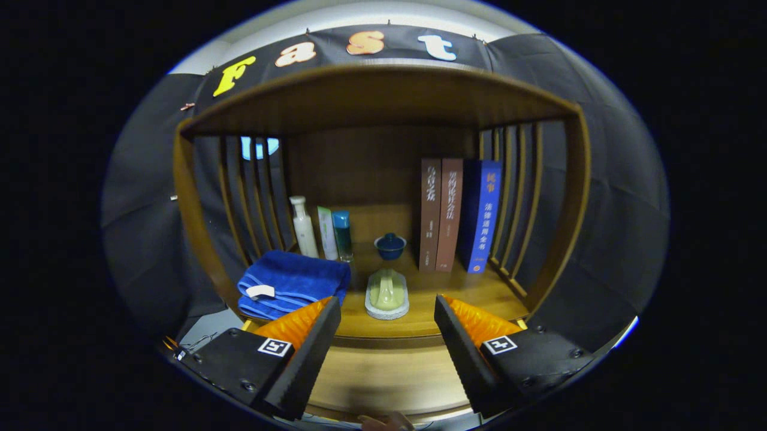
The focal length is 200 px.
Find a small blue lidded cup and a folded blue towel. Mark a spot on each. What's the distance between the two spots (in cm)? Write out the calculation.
Small blue lidded cup: at (390, 245), depth: about 44.0 cm
Folded blue towel: at (293, 281), depth: about 29.1 cm
Offset across the image: about 17.3 cm
Depth offset = 44.0 - 29.1 = 14.9 cm
Total distance = sqrt(offset across the image^2 + depth offset^2) = sqrt(17.3^2 + 14.9^2) = 22.8 cm
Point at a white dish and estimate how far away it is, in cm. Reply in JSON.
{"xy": [387, 294], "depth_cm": 28.3}
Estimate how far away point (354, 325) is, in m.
0.267
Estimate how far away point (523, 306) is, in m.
0.259
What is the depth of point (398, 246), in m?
0.437
